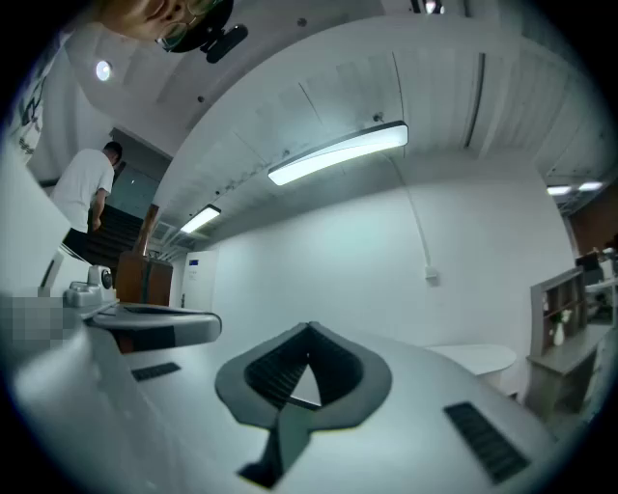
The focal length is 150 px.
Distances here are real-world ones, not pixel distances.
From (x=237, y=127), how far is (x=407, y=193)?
1.673m

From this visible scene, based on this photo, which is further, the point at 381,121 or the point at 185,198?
the point at 185,198

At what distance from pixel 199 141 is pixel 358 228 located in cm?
165.4

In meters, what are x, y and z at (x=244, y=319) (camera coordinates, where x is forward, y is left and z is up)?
(1.674, 0.832, -0.935)

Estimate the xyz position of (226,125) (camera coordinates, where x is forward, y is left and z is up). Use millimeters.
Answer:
(849, 649, 953)

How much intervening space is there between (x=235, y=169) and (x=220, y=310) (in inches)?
80.05

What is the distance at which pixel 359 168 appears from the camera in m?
1.517

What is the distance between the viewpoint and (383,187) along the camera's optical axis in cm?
131.3

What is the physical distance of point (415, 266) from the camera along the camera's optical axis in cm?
99.7

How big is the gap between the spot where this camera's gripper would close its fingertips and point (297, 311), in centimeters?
139.5

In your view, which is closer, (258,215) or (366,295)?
(366,295)

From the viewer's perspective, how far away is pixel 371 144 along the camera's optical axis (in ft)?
2.857

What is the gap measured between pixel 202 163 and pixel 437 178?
8.169 feet

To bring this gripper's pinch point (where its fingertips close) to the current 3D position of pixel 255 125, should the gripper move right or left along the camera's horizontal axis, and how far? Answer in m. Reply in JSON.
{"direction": "left", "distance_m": 0.463}

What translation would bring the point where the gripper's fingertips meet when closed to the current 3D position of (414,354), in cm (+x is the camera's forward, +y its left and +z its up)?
(61.4, -71.8, -67.2)

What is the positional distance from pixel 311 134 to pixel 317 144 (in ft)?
0.389

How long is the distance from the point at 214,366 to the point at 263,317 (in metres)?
1.520

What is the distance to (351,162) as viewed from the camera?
4.781 feet

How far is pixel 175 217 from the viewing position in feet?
7.616

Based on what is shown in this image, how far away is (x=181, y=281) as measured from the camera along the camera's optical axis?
306.6cm

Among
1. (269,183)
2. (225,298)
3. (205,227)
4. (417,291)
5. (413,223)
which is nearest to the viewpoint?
(417,291)

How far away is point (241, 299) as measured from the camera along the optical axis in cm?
179.8

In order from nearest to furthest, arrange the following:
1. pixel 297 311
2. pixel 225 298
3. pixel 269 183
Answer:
pixel 297 311 → pixel 269 183 → pixel 225 298

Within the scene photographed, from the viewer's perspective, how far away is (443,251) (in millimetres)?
912

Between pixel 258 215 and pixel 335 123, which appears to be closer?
pixel 335 123

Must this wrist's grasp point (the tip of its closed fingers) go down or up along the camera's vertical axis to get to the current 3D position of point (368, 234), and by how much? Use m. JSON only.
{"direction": "up", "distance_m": 0.166}

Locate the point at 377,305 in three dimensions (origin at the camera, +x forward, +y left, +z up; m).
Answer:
(1.058, -0.540, -0.464)
